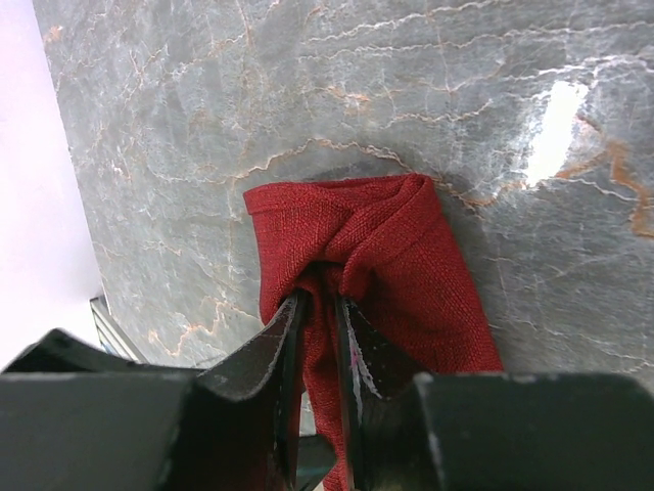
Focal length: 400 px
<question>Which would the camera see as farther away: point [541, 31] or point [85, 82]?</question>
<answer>point [85, 82]</answer>
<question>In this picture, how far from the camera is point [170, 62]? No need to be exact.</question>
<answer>about 22 centimetres</answer>
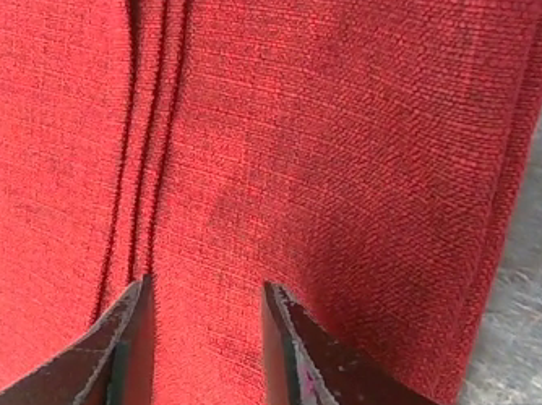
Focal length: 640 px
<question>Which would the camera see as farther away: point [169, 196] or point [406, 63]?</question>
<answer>point [169, 196]</answer>
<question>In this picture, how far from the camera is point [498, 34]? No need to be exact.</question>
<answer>about 12 centimetres</answer>
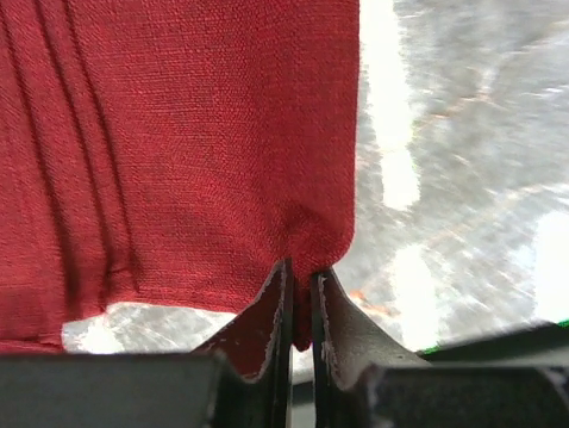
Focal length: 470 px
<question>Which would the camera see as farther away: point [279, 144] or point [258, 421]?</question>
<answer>point [279, 144]</answer>
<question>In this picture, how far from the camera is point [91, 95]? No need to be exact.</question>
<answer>about 15 centimetres</answer>
